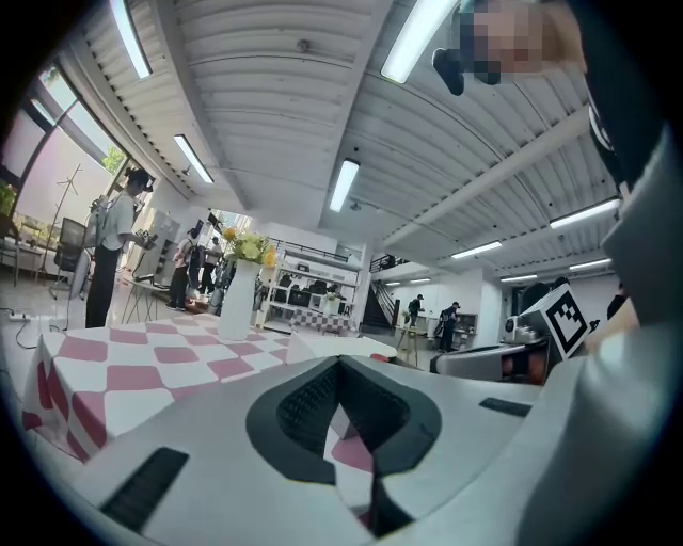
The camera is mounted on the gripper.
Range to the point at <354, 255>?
534.4 centimetres

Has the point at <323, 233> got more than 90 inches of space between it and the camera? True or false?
true

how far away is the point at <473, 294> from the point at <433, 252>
205.5 centimetres

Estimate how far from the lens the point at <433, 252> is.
438.2 centimetres

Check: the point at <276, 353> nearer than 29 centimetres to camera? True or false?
false

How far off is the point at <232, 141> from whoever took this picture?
181.6 centimetres

